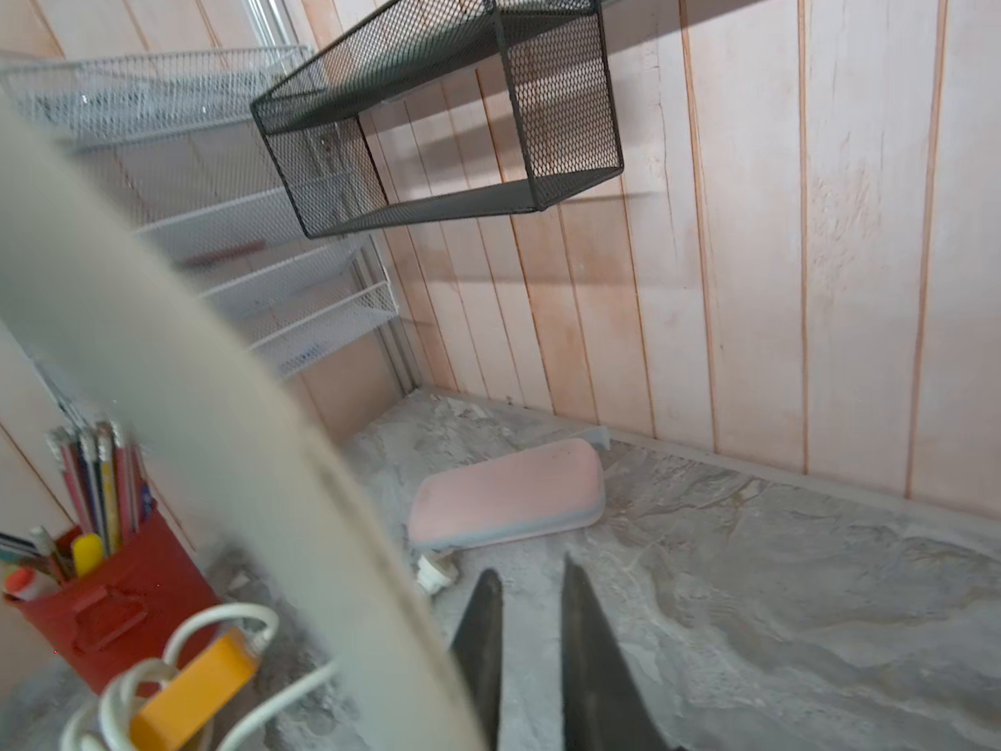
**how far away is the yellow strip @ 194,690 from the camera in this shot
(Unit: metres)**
0.284 metres

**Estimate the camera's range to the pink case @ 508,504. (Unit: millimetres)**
390 millimetres

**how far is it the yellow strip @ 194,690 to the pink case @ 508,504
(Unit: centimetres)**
22.6 centimetres

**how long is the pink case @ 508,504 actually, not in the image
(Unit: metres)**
0.171 metres

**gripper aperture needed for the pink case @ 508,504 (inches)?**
2.7 inches

